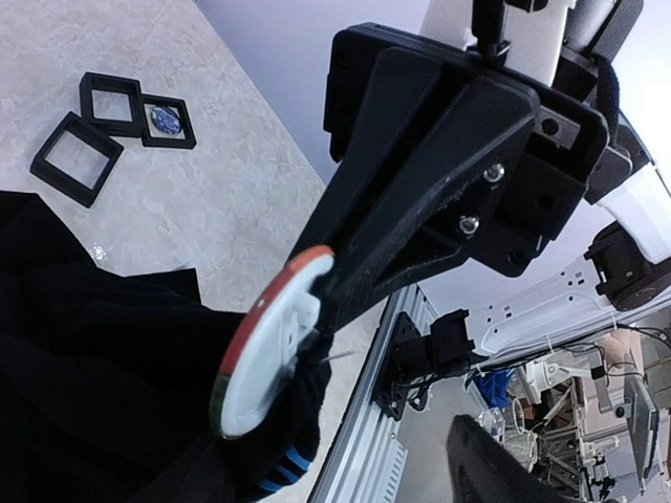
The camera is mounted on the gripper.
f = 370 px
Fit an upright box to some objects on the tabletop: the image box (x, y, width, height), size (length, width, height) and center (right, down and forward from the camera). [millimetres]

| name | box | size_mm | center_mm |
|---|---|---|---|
| black square frame | [30, 112, 94, 95] | [74, 72, 18] | [-237, -83, 267] |
| black square frame | [80, 72, 67, 65] | [76, 74, 20] | [-235, -150, 314] |

